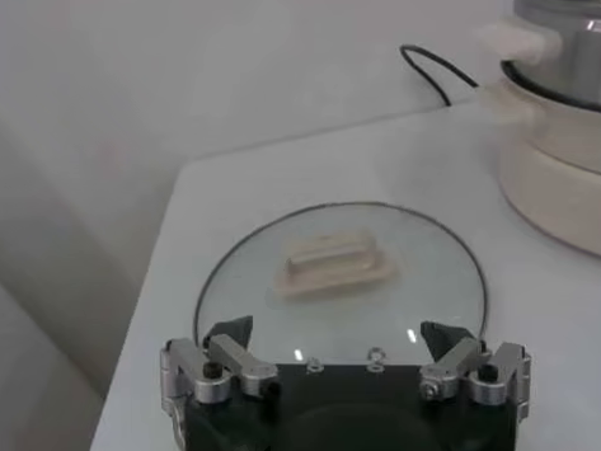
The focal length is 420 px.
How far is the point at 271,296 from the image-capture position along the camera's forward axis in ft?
1.38

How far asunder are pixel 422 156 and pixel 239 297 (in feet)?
1.07

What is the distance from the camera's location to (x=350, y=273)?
0.38 m

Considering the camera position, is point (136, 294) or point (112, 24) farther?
point (136, 294)

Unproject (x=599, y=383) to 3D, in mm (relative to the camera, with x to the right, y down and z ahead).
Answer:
(221, 116, 298)

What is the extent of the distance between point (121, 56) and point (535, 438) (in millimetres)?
651

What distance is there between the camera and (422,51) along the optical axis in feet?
1.82

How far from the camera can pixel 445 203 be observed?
492mm

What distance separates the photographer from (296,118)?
67.7 centimetres

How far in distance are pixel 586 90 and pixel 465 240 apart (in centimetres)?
17.9

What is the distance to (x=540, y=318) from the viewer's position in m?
0.35

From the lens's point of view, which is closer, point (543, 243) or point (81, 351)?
point (543, 243)

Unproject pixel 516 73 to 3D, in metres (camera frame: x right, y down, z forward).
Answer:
(0.203, -0.143, 0.383)

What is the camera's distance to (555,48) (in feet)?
1.04

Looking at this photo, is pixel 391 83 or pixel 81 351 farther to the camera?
pixel 81 351

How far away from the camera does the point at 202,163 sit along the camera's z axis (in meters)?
0.69

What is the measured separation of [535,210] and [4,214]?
0.80 metres
